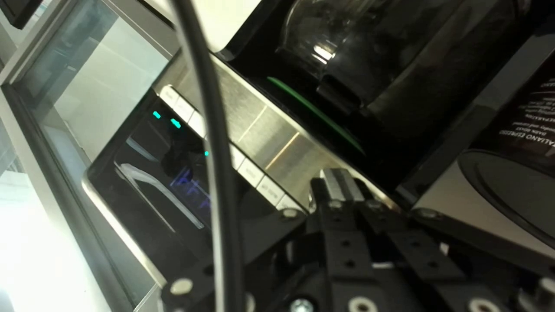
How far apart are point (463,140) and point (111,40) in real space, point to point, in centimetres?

111.8 cm

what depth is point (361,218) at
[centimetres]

12.7 cm

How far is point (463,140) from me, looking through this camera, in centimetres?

20.3 cm

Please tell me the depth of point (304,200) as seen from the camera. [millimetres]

175 mm

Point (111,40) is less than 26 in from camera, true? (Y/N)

N

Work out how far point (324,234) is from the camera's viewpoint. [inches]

4.2 in

